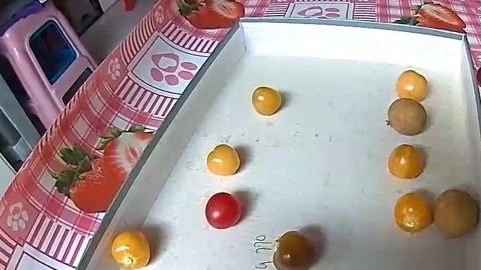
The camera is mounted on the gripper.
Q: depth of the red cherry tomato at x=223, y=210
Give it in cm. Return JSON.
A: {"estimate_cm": 21}
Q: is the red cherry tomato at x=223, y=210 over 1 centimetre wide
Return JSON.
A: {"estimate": true}
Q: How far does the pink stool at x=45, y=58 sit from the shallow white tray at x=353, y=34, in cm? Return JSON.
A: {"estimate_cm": 133}
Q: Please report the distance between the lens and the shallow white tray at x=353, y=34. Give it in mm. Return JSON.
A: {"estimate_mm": 302}
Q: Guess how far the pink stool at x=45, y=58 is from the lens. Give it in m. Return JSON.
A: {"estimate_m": 1.14}
